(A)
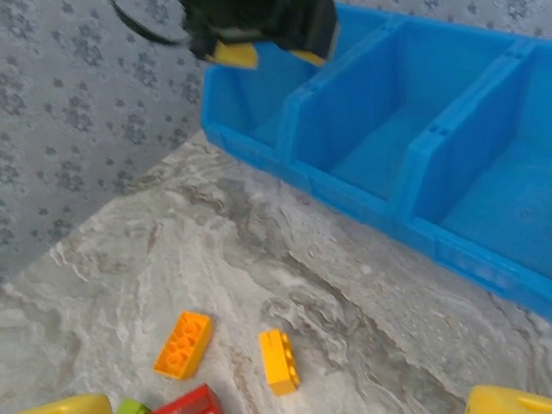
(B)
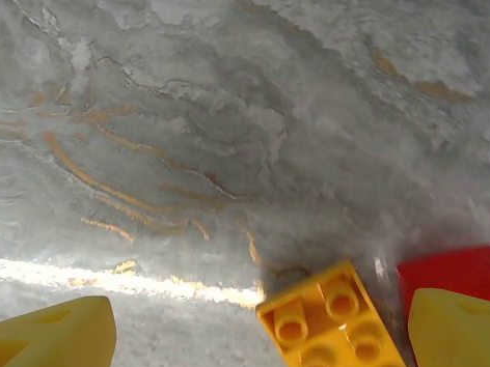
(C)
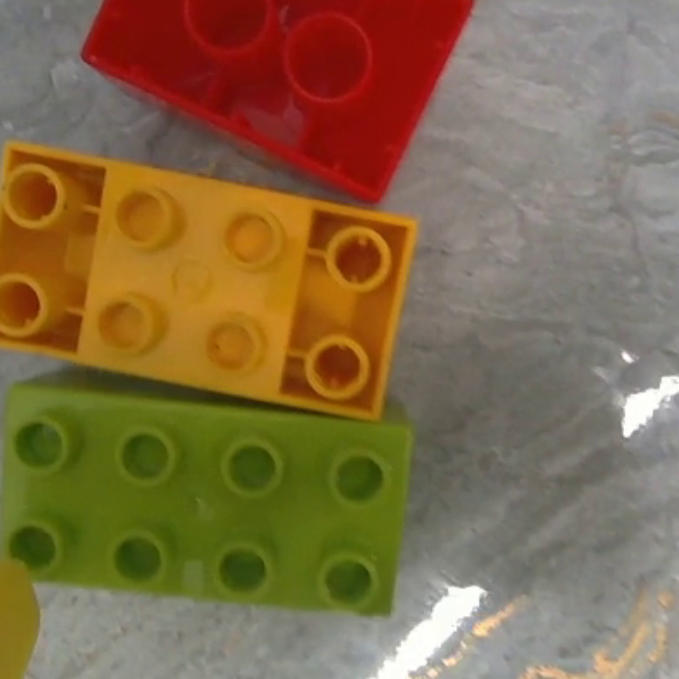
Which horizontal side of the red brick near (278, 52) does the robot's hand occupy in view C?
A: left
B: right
B
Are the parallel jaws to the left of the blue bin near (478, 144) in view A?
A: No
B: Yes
B
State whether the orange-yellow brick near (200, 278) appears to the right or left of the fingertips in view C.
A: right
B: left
B
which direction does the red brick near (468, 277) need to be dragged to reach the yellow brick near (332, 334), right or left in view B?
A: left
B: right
A
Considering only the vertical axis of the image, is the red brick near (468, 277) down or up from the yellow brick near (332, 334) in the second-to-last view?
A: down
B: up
B
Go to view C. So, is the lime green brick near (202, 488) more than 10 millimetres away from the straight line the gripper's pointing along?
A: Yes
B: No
A
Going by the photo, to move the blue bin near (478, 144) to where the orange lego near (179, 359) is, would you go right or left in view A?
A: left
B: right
A
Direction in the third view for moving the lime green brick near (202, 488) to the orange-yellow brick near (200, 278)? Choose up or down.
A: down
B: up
B
